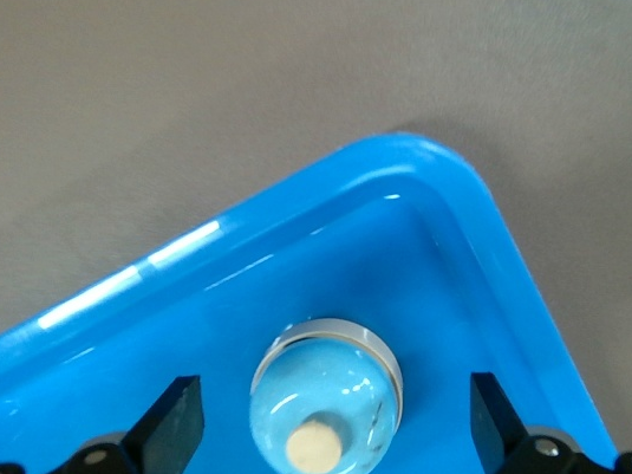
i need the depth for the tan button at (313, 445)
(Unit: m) 0.161m
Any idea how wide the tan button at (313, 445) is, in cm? 2.0cm
